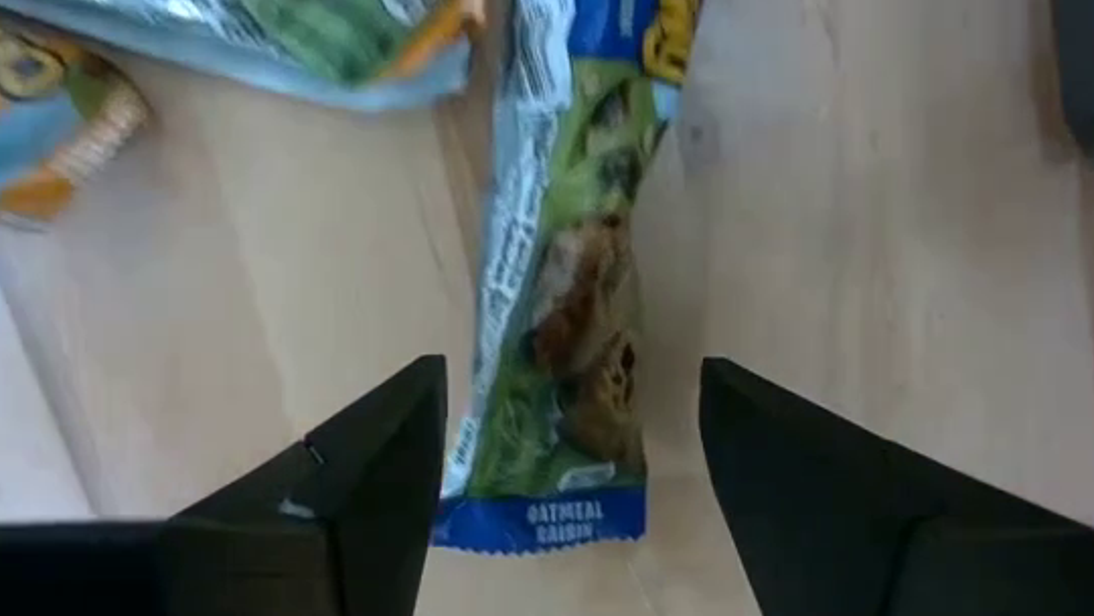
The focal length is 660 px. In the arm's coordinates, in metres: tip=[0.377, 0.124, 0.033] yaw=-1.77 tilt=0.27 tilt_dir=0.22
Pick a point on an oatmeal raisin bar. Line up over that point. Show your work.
Oatmeal raisin bar: pixel (570, 306)
Spot straight below the gripper: (575, 382)
Offset right in the picture: about -0.001 m
Offset up in the picture: about 0.013 m
Picture right, in the arm's axes = (cos(yaw), sin(yaw)) = (cos(-1.77), sin(-1.77)) = (-0.198, -0.980)
Picture up, in the arm's axes = (-sin(yaw), cos(yaw)) = (0.980, -0.198)
Move = offset right * picture right + offset up * picture up = -0.001 * (-0.198, -0.980) + 0.013 * (0.980, -0.198) = (0.013, -0.002) m
Goal = tip + move = (0.377, 0.124) + (0.013, -0.002) = (0.390, 0.122) m
Distance to move = sqrt(0.013^2 + (-0.002)^2) = 0.013 m
Lined up before the move (within 0.02 m)? 0.013 < 0.02, so yes
